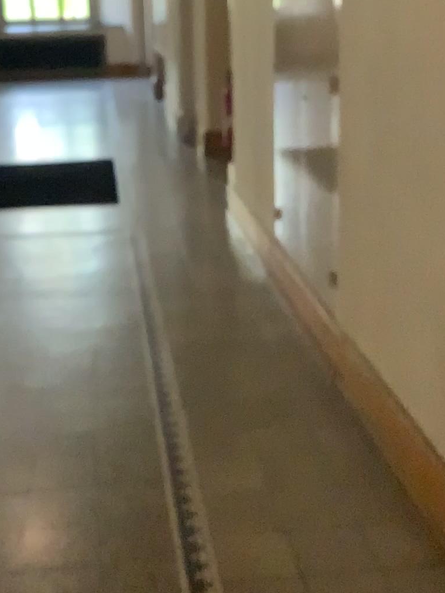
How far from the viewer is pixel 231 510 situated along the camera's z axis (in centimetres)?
274

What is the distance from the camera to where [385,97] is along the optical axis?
2.78m

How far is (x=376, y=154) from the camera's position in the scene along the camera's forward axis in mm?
2927

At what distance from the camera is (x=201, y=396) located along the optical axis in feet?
11.4

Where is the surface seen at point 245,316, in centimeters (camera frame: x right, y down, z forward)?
(10, 9, 431)

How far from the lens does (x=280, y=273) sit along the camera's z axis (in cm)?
441

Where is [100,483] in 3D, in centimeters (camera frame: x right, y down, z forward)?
(-37, 55, 289)

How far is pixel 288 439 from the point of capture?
10.4 ft

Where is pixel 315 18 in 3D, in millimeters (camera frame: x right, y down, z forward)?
(366, -1085, 3673)

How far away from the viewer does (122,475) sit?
2937 mm

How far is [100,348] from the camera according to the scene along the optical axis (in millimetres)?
3958

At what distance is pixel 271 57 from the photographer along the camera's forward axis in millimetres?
3912
